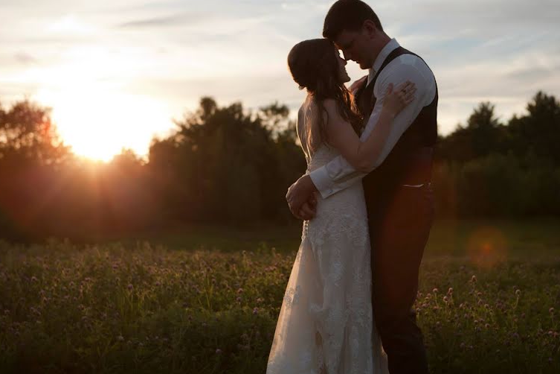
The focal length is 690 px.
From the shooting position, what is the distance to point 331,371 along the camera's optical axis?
441 centimetres

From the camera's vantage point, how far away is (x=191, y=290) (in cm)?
725

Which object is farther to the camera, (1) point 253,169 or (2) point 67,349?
(1) point 253,169

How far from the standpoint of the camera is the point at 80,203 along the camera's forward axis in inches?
1418

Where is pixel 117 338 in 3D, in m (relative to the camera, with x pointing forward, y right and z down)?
(6.01, -1.42, 1.32)

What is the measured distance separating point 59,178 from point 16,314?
2878 cm

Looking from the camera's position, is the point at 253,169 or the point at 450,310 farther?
the point at 253,169

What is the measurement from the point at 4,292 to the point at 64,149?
98.4ft

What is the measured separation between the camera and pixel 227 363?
234 inches

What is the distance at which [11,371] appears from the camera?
591 cm

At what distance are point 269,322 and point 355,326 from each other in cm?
190

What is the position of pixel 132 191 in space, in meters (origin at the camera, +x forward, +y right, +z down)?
(40.93, -8.77, 0.24)

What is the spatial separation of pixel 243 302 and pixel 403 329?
301 cm

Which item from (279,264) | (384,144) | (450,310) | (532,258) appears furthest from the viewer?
(532,258)

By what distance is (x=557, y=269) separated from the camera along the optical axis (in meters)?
11.7

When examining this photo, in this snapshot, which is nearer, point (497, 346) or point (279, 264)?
point (497, 346)

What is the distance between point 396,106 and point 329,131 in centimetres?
44

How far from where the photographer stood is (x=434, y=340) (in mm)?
5822

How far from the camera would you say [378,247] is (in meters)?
4.34

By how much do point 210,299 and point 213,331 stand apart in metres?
1.11

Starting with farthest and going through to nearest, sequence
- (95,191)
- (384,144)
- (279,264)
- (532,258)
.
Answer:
(95,191), (532,258), (279,264), (384,144)

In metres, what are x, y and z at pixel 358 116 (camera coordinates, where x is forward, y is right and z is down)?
(4.41, 0.50, -0.45)

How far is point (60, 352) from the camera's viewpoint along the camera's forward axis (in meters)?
5.91
